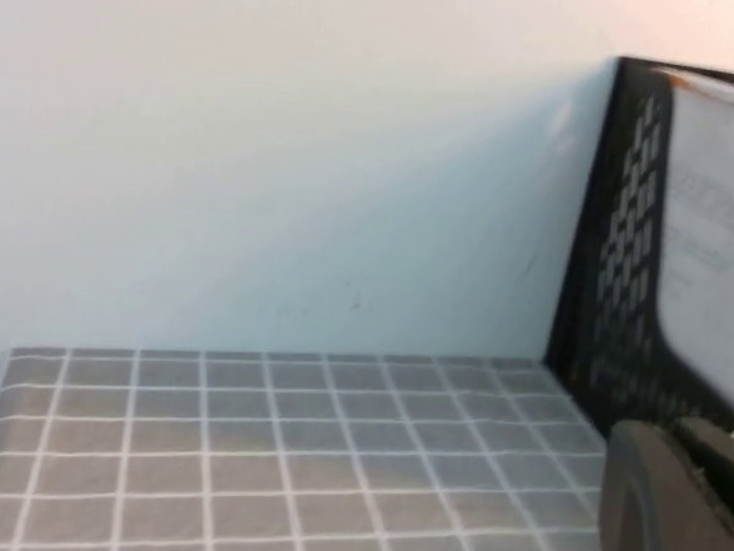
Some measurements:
* **distance camera to the spot at pixel x=36, y=178:** 54 cm
* **the spot at pixel x=287, y=464 distance from the spot at pixel x=421, y=173:** 25 cm
* **the spot at pixel x=287, y=464 depth value:** 50 cm
